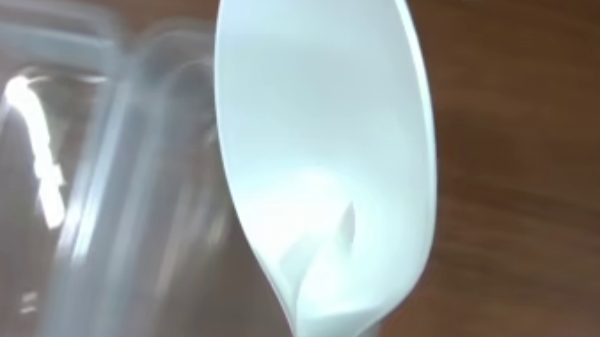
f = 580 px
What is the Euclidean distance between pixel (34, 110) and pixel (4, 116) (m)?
That's roughly 0.021 metres.

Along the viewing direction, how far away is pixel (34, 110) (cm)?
Depth: 37.7 centimetres.

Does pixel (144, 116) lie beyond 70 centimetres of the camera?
No.

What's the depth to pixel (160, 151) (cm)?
Around 36.3 centimetres.

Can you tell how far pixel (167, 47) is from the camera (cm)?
27.2 centimetres.

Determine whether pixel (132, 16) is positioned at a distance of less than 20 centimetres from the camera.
No.

